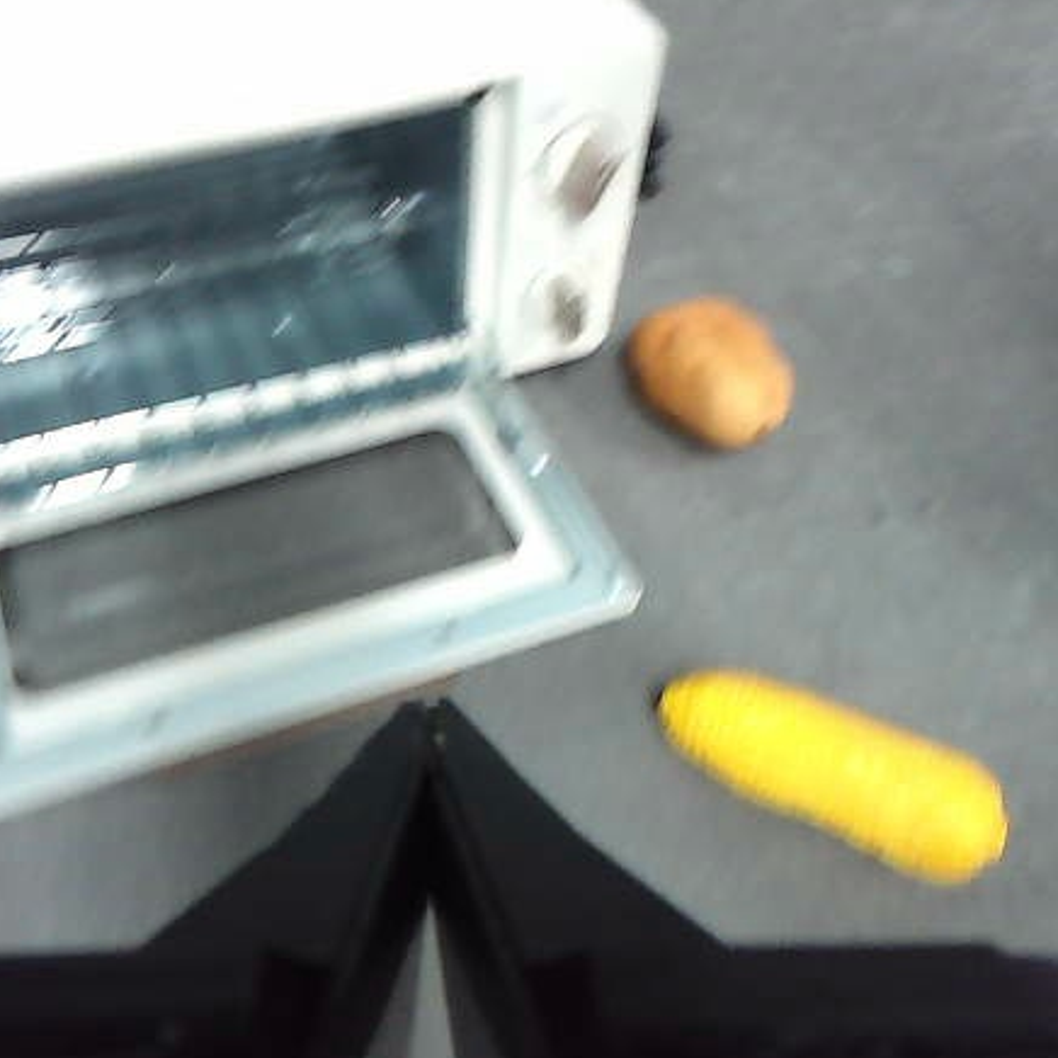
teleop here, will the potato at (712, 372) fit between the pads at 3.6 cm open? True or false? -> False.
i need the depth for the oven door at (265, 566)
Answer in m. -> Roughly 0.523 m from the viewpoint.
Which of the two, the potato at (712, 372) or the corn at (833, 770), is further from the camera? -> My answer is the potato.
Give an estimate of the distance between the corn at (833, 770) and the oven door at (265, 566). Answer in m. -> Somewhere around 0.263 m.
